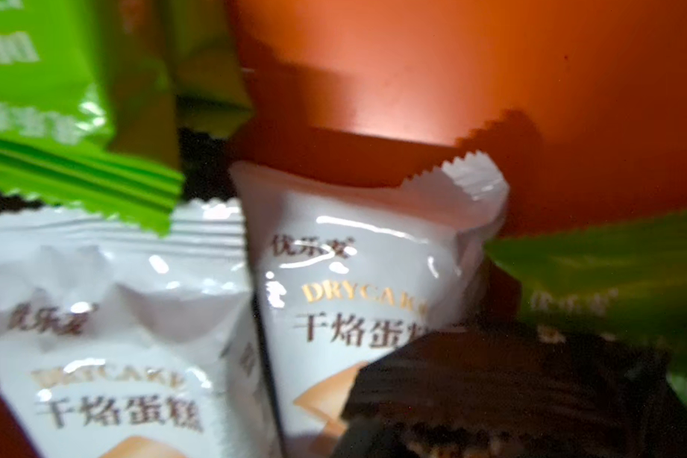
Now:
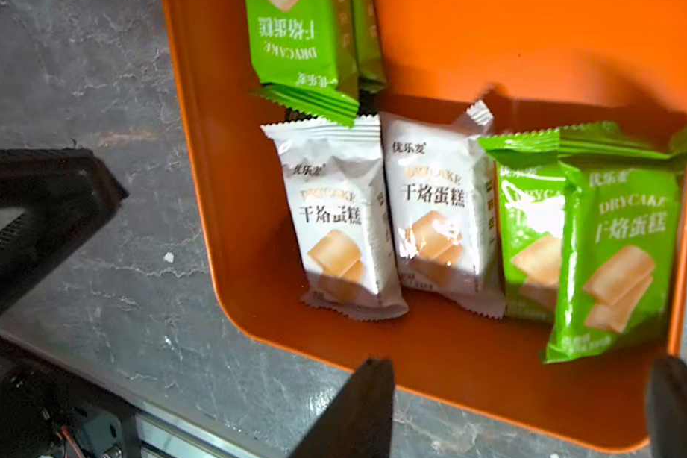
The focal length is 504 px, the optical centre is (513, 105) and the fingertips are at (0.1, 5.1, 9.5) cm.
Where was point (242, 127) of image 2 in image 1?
out of view
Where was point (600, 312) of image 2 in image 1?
out of view
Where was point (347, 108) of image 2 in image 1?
[147, 186]
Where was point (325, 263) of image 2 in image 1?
out of view
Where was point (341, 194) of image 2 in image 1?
[146, 375]
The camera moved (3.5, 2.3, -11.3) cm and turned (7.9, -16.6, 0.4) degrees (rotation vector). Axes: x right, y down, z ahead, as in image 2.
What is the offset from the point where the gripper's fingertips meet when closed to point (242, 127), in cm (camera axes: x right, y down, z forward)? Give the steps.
Match in image 1: out of view, so can't triangulate
Depth by eye ≈ 21.6 cm
Right of the camera = (x - centre x) · depth / focal length = (242 - 513) · 21.6 / 504 = -11.6 cm
Down from the camera = (y - centre y) · depth / focal length = (127 - 105) · 21.6 / 504 = 0.9 cm
Offset = (right, down, depth) - fingertips = (-11.6, 0.9, 21.6) - (0.1, 5.1, 9.5) = (-11.7, -4.2, 12.1) cm
Between the fingers? no
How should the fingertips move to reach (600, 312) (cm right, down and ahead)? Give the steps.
Match in image 1: out of view, so can't triangulate
Depth by eye ≈ 17.9 cm
Right of the camera ≈ 3.1 cm
Down from the camera ≈ 6.9 cm
Offset = (right, down, depth) - fingertips = (3.1, 6.9, 17.9) - (0.1, 5.1, 9.5) = (3.0, 1.8, 8.4) cm
Between the fingers? no
